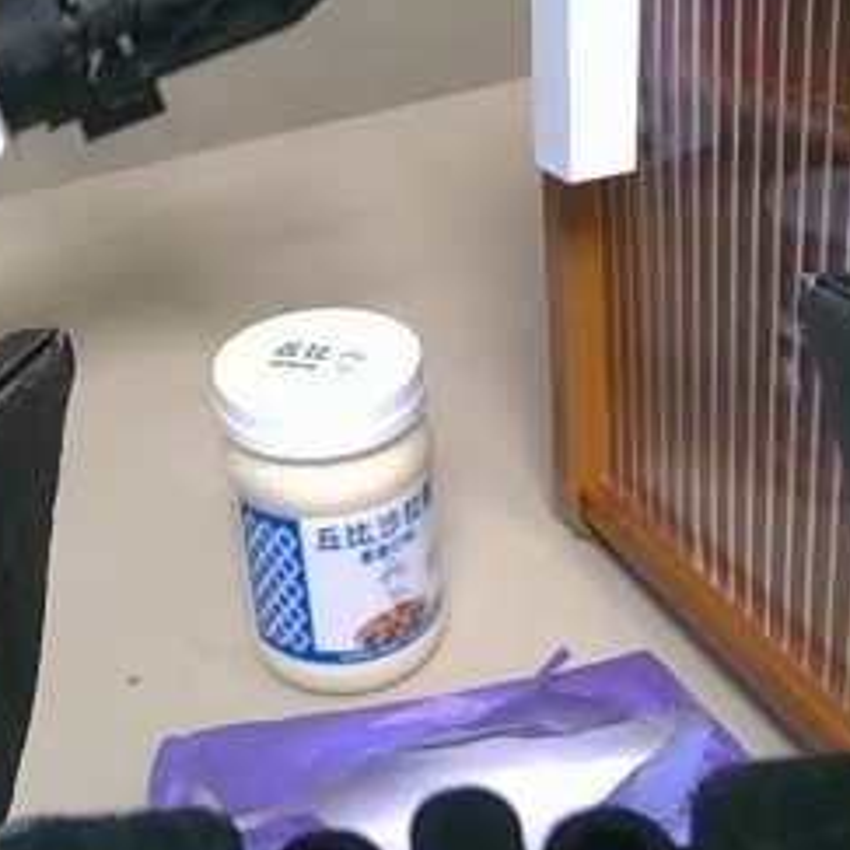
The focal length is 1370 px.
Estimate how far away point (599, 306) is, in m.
0.37
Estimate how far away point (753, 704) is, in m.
0.34
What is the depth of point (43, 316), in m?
0.56
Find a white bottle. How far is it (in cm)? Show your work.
Position in the image: (320, 386)
Endpoints: (240, 510), (428, 491)
Size in pixels = sqrt((428 - 240)**2 + (510 - 491)**2) = 189 px
Real size ~ 4.7 cm
Distance from the camera = focal length * real size / size in pixels = 1370 * 4.7 / 189 = 34.1 cm
